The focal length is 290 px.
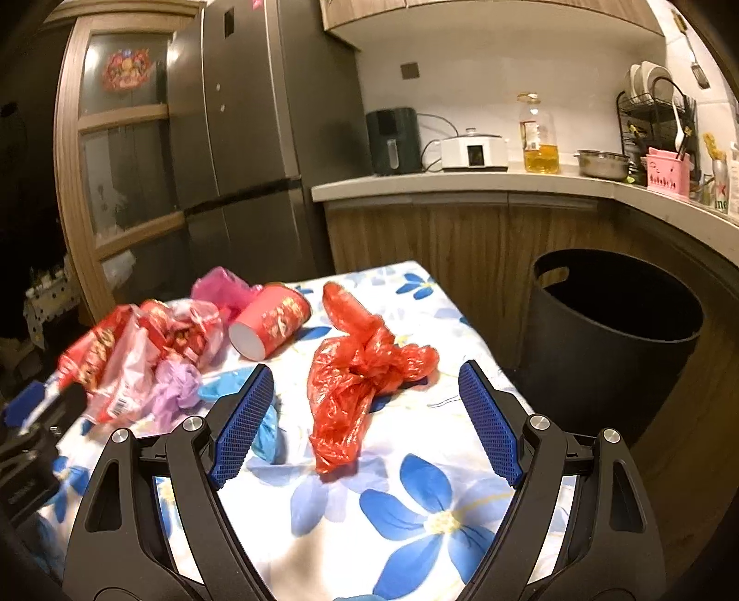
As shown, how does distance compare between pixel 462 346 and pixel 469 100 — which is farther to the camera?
pixel 469 100

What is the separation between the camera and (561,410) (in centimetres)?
20.1

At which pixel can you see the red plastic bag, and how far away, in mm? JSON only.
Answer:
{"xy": [360, 379], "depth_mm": 209}

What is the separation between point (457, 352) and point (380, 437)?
0.449ft

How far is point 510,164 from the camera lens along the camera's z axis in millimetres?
1007

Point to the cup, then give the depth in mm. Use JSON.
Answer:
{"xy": [272, 319], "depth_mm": 285}

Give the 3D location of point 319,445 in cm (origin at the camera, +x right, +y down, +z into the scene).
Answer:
(-3.1, 10.1, 16.6)

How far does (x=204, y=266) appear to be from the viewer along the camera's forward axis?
118.0 centimetres

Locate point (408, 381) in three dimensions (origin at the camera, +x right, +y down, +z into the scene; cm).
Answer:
(3.6, 7.4, 23.1)

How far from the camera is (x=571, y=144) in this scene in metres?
0.89

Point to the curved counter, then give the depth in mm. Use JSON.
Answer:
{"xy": [508, 185], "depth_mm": 658}

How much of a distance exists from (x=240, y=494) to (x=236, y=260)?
1041 millimetres

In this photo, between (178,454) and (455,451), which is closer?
(178,454)

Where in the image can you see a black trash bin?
(610, 342)

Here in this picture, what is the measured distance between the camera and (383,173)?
107.4 cm

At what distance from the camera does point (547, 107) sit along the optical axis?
0.86 metres

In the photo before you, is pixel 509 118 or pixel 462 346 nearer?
pixel 462 346

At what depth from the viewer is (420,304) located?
1.270 ft

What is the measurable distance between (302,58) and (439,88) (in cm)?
65.2

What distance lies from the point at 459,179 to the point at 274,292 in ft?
2.07

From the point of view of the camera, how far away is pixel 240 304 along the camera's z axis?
13.32 inches
